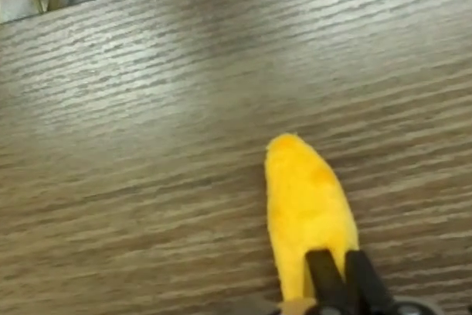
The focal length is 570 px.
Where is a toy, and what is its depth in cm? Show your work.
Location: (303, 196)
Edges: (268, 230), (353, 215)
Apparent span = sqrt((353 - 268)**2 + (230 - 215)**2) = 86 px
Actual span ~ 2.7 cm
Depth = focal length * actual span / apparent span = 570 * 2.7 / 86 = 17.9 cm
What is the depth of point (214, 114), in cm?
19.6
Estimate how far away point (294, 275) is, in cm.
17.5
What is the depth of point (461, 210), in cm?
19.1
